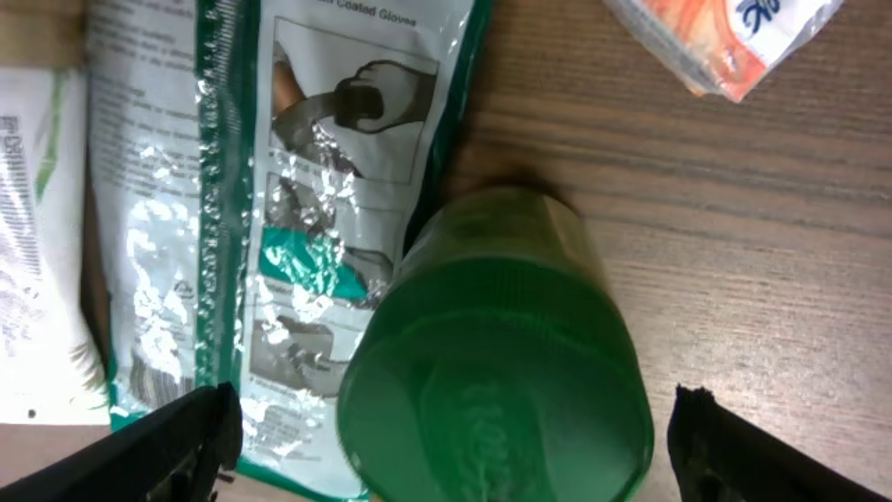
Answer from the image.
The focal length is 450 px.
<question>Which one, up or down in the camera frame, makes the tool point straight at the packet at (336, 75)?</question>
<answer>Move up in the image.</answer>
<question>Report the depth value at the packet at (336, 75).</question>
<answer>About 131 mm from the camera.</answer>
